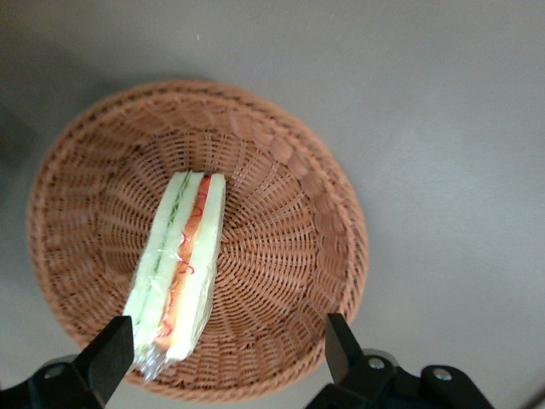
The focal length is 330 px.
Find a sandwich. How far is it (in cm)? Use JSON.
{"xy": [178, 267], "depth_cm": 24.3}
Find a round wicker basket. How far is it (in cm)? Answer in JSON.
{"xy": [290, 212], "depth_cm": 30.6}
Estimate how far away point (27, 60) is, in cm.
29.8
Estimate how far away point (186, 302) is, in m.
0.235
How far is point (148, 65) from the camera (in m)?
0.292
